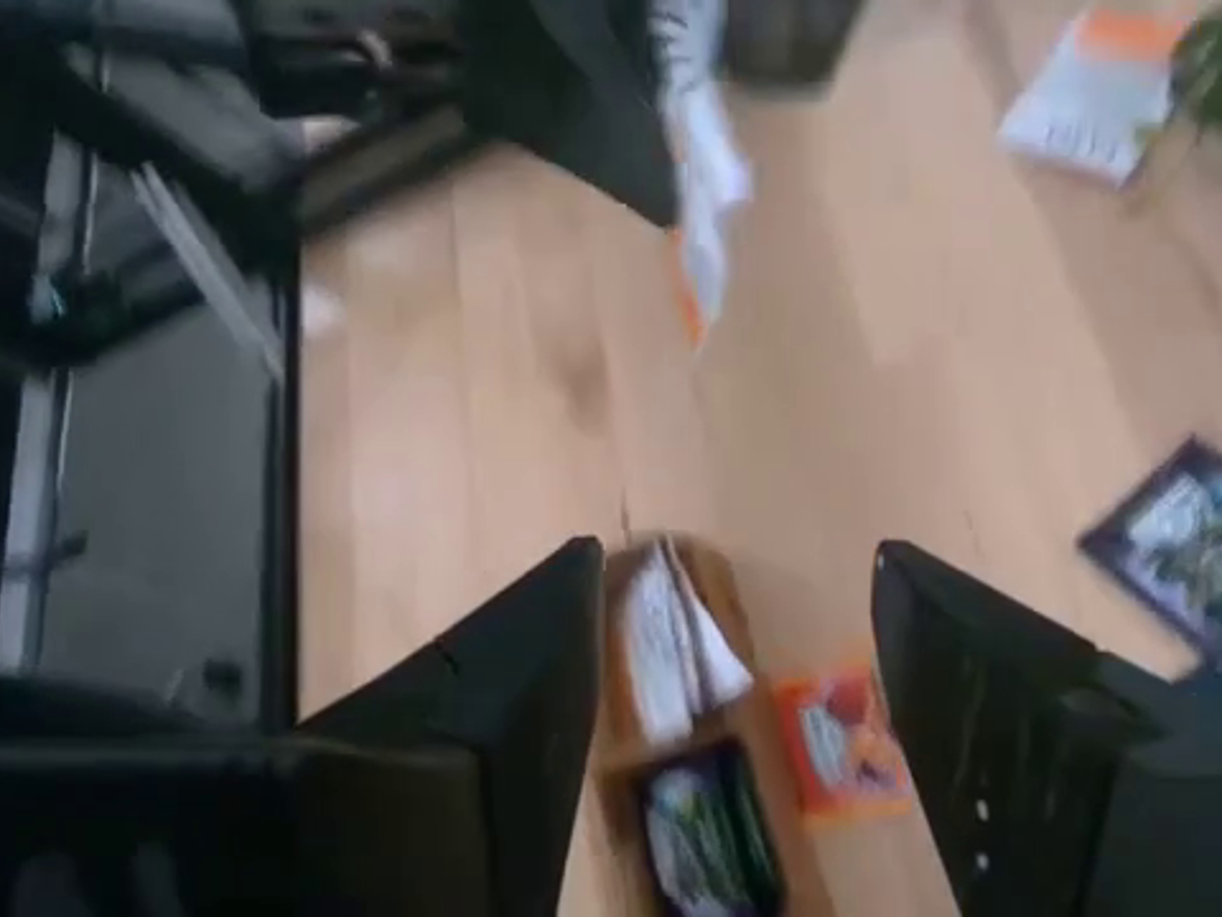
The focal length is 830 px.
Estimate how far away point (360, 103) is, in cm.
22.4
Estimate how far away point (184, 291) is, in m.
0.644
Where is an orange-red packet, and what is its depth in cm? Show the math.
Position in the image: (846, 752)
Edges: (826, 675), (861, 816)
Apparent size = √((861 − 826)² + (816 − 675)²) = 145 px
Actual size ≈ 5.9 cm
Depth = focal length × actual size / apparent size = 830 × 5.9 / 145 = 33.8 cm
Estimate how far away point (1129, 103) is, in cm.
37.6
